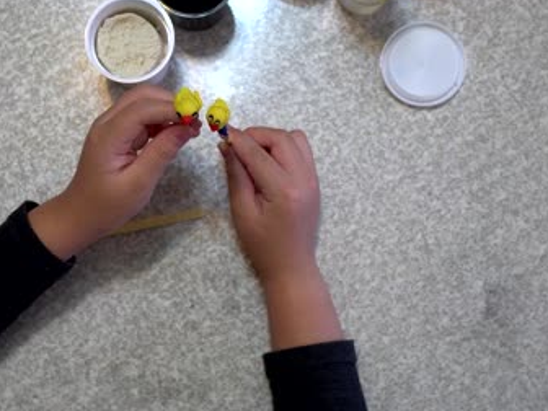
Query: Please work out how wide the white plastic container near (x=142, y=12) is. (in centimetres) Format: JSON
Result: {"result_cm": 7.2}
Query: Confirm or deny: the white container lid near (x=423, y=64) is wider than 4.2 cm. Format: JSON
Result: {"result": true}
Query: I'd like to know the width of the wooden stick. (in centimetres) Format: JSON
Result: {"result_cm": 0.8}
